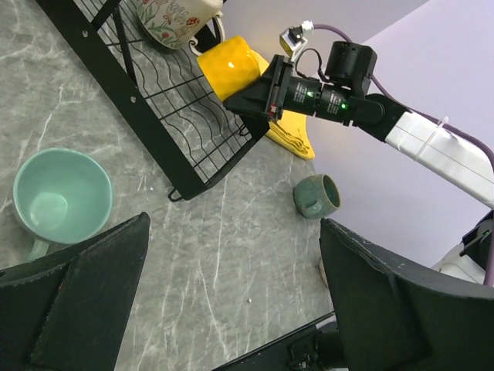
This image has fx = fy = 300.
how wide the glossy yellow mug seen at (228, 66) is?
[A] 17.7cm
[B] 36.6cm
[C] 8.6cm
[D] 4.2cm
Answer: C
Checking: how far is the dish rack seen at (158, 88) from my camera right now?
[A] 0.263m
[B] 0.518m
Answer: B
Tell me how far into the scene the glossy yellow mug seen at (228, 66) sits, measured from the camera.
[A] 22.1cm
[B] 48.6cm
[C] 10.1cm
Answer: B
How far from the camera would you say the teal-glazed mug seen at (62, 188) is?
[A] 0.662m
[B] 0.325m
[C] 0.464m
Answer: B
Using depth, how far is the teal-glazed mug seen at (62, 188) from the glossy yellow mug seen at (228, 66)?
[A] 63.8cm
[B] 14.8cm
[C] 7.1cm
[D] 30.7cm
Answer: D
